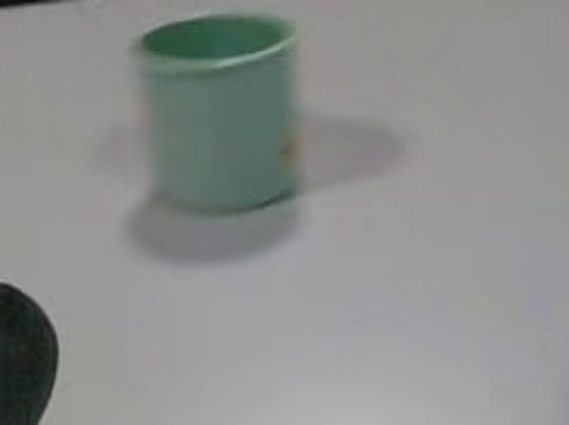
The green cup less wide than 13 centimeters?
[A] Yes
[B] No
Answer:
[A] Yes
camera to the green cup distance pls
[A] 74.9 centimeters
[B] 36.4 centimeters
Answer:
[B] 36.4 centimeters
